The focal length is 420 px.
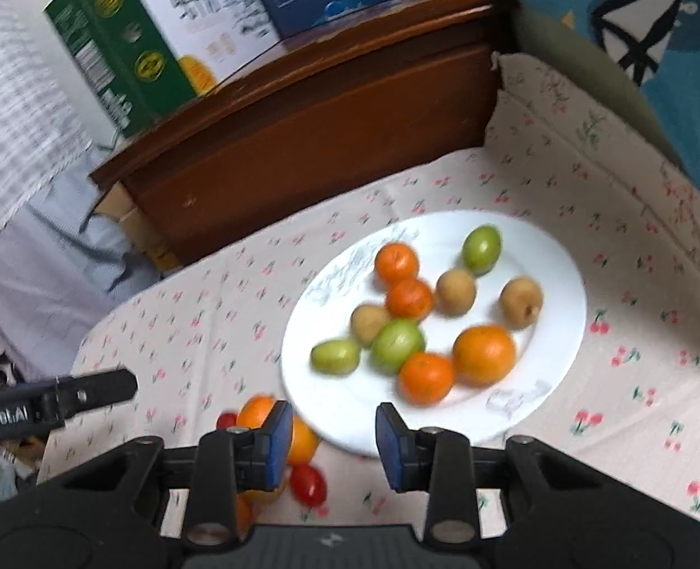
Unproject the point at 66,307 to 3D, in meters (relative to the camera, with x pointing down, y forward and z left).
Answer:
(0.033, 0.598, 0.491)

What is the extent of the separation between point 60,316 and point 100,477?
70.1cm

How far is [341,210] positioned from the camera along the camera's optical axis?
16.55 inches

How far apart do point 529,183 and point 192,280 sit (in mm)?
364

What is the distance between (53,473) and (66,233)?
0.412m

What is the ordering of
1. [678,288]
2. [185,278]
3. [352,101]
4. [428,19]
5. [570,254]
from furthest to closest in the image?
1. [185,278]
2. [352,101]
3. [428,19]
4. [570,254]
5. [678,288]

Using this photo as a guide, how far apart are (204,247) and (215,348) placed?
194mm

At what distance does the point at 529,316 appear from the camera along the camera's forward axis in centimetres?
22.4

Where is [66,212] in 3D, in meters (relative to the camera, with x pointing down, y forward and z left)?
(-0.127, 0.562, 0.462)

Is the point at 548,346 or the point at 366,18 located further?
the point at 366,18

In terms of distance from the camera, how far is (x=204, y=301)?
40.8cm

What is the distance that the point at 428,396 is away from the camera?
0.705 feet

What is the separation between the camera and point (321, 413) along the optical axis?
0.238m

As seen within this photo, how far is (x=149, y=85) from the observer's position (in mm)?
350

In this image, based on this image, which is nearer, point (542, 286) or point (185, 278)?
point (542, 286)

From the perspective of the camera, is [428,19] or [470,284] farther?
[428,19]

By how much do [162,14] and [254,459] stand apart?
1.361ft

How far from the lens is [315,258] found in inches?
14.99

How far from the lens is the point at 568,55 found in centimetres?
24.1

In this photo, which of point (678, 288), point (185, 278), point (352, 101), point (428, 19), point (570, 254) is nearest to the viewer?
point (678, 288)

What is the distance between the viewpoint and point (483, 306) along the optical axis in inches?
10.25

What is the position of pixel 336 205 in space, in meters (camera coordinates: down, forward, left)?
(-0.083, 0.429, 0.014)

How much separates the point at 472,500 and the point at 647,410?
16.7 centimetres
